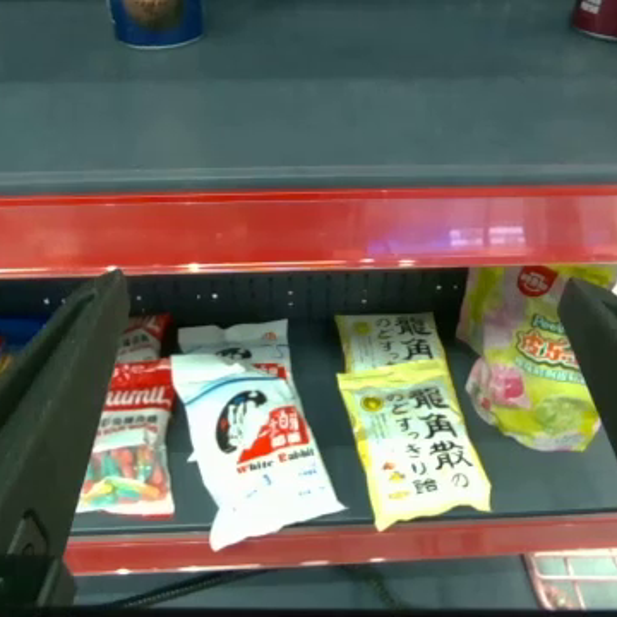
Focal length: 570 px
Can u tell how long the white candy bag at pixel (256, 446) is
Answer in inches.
7.2 in, roughly.
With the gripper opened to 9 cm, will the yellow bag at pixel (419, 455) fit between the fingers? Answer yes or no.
no
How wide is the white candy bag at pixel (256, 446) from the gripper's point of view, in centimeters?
My estimate is 11.8 cm.
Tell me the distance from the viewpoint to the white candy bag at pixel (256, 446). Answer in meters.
Roughly 0.575 m from the viewpoint.
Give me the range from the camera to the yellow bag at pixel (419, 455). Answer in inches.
23.5 in from the camera.
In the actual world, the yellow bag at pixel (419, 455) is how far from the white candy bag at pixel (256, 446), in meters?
Somewhere around 0.172 m.
